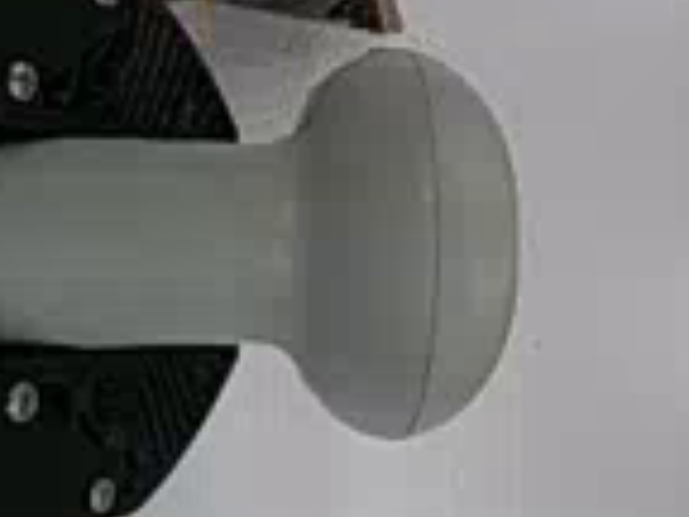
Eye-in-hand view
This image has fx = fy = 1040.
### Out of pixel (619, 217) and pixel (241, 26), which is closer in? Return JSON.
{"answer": "pixel (241, 26)"}

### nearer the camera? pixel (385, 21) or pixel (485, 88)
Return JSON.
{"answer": "pixel (385, 21)"}

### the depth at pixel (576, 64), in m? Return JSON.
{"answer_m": 0.406}

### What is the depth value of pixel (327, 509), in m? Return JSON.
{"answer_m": 0.318}

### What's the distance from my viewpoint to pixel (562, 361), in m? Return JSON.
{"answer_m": 0.397}

